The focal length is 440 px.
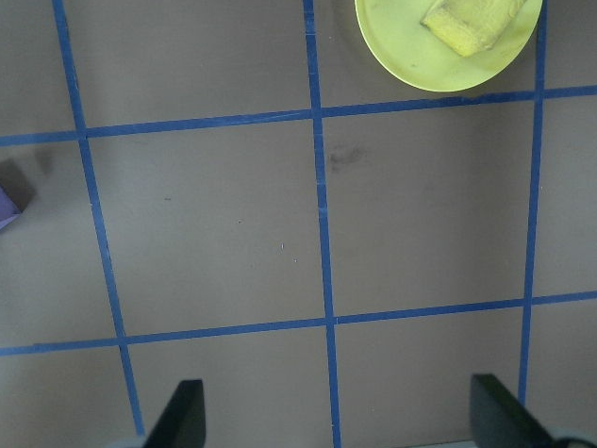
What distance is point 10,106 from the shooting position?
1.444ft

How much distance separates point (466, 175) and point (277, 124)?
213mm

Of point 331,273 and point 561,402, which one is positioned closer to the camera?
point 331,273

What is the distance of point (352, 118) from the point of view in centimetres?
45.6

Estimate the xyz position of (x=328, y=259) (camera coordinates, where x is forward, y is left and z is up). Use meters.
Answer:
(0.495, -0.034, -0.041)

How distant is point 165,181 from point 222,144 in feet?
0.24

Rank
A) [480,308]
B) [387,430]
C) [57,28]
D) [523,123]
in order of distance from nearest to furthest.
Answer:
[57,28] < [523,123] < [480,308] < [387,430]

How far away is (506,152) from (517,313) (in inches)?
7.72

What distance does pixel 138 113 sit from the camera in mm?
447

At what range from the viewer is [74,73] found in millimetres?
434

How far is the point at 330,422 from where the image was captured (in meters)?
0.55

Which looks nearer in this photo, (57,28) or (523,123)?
(57,28)

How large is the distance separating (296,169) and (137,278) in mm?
217

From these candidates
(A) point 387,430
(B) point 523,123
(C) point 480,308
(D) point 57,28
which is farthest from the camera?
(A) point 387,430

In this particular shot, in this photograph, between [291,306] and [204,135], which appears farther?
[291,306]

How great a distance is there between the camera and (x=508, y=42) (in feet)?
1.42

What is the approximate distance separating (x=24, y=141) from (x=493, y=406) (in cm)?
48.7

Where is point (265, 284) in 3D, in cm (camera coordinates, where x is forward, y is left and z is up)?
(50.0, 3.8, -6.9)

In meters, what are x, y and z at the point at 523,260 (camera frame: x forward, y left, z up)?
(0.504, -0.262, -0.043)

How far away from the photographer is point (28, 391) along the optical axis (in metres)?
0.52

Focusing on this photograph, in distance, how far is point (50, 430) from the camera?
0.54 metres

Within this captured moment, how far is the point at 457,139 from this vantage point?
0.47 m

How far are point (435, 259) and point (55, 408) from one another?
1.607ft
